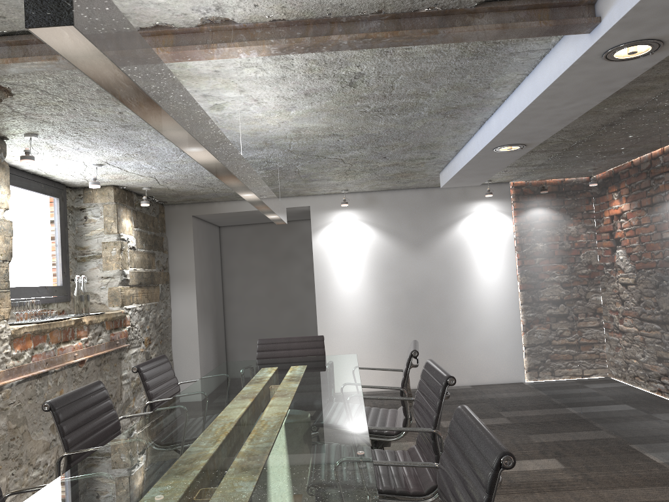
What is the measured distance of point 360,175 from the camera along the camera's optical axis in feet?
17.3

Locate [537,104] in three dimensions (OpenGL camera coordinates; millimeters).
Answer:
(987, 713, -2818)

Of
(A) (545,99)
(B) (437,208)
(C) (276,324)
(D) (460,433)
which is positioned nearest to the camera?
(D) (460,433)

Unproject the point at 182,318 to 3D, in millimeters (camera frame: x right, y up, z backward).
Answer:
(-1644, -732, -6270)

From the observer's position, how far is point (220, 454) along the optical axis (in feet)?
5.89

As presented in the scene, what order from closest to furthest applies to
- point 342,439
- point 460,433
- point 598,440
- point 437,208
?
point 460,433 < point 342,439 < point 598,440 < point 437,208

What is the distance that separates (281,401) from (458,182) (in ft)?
10.5

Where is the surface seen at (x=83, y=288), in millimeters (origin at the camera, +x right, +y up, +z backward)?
(-1890, -283, -4370)

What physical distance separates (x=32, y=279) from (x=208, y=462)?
3.17m

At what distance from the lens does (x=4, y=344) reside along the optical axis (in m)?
3.19

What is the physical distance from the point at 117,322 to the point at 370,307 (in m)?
2.62

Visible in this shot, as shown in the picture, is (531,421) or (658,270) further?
(531,421)

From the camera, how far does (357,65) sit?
2.52 metres

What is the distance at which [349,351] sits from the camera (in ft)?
20.4

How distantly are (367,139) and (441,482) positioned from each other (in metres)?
2.67

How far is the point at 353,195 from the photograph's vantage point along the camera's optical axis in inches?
248

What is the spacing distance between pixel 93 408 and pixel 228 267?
206 inches

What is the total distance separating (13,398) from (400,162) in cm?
320

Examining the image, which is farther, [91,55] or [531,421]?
[531,421]

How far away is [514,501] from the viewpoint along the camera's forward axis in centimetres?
305

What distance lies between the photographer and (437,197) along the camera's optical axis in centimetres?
628

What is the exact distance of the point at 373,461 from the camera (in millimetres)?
1743

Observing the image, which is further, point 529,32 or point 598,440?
point 598,440
